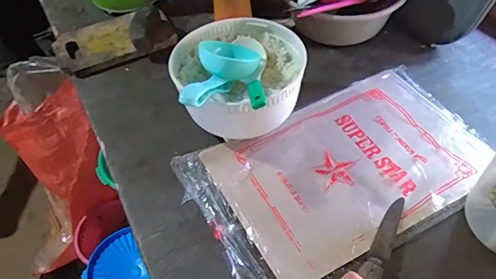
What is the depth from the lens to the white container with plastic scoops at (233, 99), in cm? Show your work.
Opposite edges: (167, 67), (306, 67)
Actual span across the line of sight ≈ 21.7 cm
Span in the image = 306 − 167 = 139 px
Focal length ≈ 410 px
Distance = focal length × actual span ÷ span in the image = 410 × 21.7 ÷ 139 = 64.0 cm
